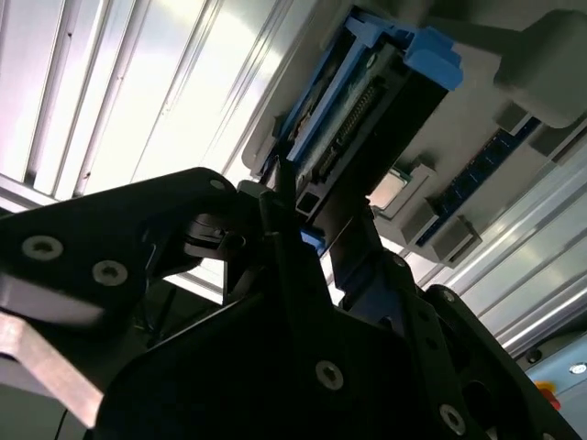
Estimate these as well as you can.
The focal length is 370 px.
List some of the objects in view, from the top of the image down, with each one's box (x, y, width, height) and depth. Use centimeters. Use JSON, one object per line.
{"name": "blue RAM module", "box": [416, 117, 124, 130], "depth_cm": 25.7}
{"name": "red emergency stop button", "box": [536, 381, 25, 30], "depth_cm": 37.3}

